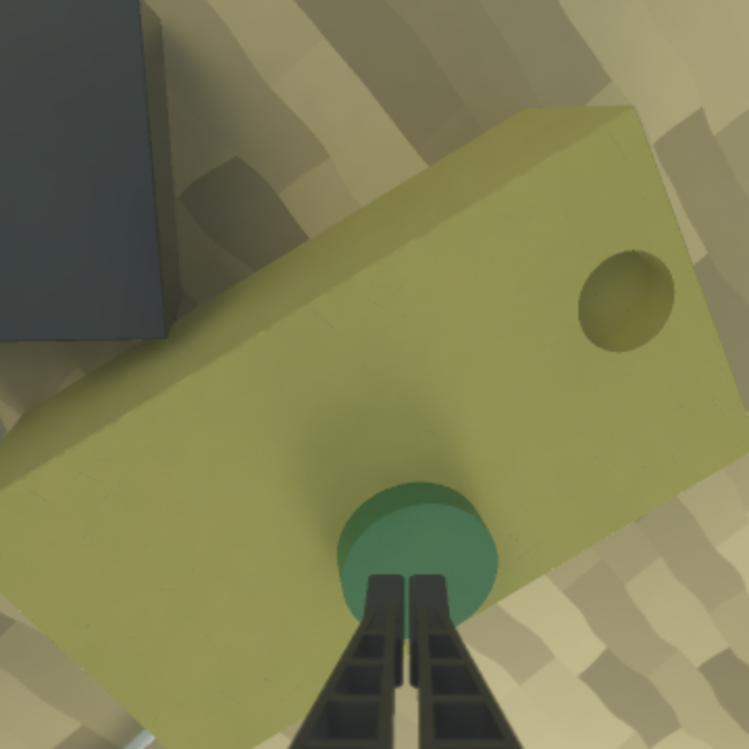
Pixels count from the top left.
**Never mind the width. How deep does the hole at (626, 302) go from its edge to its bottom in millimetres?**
13

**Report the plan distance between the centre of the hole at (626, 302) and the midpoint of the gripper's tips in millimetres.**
81

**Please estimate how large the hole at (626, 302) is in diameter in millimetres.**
25

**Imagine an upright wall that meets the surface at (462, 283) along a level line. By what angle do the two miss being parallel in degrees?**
90

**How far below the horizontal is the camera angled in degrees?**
69

